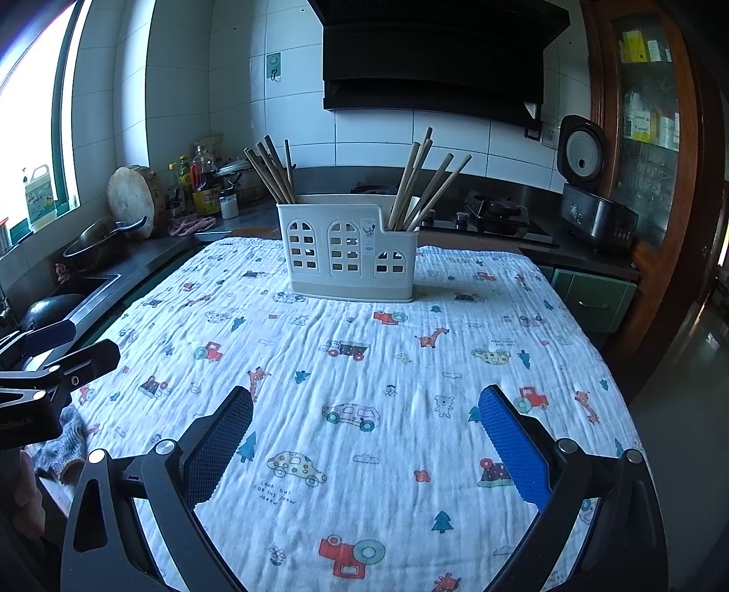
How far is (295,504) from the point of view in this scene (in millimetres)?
173

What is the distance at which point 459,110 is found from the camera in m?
0.848

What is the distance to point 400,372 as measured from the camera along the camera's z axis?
0.291m

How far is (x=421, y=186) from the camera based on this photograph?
108.8 centimetres

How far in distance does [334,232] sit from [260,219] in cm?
60.2

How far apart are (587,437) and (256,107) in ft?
4.913

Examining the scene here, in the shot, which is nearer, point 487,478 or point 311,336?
point 487,478

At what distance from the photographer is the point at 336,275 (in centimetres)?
39.6

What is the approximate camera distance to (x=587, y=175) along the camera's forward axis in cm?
77.9

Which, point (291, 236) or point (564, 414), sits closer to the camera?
point (564, 414)

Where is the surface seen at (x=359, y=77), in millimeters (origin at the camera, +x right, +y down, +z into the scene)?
(-13, -888, 799)

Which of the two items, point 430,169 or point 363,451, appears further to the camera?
point 430,169

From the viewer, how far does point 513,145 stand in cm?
92.4

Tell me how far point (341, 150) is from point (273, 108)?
15.25 inches

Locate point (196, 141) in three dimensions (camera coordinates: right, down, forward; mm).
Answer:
(-774, -783, 955)

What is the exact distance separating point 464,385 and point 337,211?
256mm

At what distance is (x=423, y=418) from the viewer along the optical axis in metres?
0.242

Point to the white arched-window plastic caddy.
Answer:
(349, 248)
